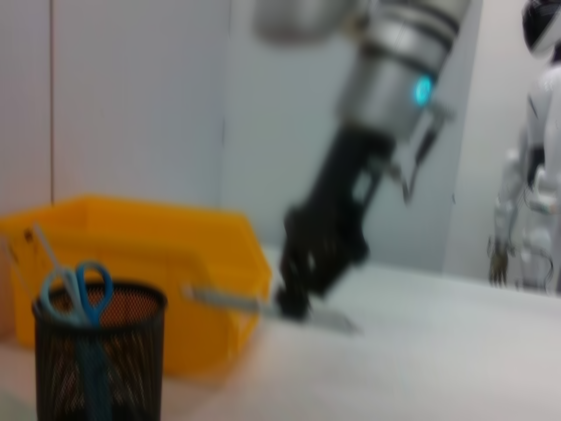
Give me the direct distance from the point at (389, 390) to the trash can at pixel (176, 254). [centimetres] 21.6
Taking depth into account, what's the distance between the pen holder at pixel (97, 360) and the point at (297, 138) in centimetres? 63.5
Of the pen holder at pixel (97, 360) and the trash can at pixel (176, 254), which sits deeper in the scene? trash can
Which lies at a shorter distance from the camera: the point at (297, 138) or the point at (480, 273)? point at (297, 138)
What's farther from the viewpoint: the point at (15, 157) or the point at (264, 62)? point at (264, 62)
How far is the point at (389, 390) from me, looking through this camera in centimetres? 46.1
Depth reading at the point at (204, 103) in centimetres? 83.2
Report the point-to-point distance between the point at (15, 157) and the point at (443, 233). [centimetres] 66.6
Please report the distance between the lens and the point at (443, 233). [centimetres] 89.9
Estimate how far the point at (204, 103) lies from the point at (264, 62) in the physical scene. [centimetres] 12.7
